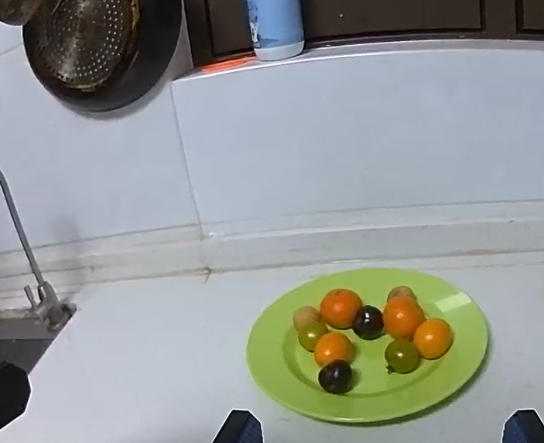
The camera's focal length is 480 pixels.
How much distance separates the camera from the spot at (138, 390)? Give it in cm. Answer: About 43 cm.
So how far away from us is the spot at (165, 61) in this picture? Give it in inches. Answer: Looks like 21 in.
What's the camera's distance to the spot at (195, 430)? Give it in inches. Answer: Approximately 15 in.
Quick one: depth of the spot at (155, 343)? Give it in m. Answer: Estimated at 0.50 m.
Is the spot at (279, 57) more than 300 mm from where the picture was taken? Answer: yes
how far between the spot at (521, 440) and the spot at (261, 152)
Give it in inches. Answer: 19 in
